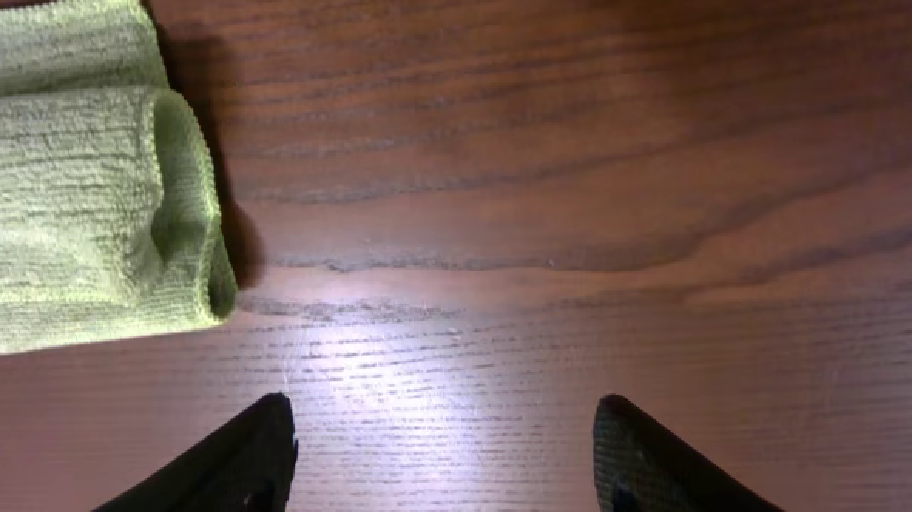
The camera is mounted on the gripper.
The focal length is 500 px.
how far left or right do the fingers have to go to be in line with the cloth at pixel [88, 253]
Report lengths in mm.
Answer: Seen from the wrist camera, the cloth at pixel [88, 253] is offset from the fingertips by 109 millimeters to the left.
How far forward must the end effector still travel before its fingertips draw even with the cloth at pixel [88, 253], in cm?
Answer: The along-axis distance from the fingertips to the cloth at pixel [88, 253] works out to 6.7 centimeters.
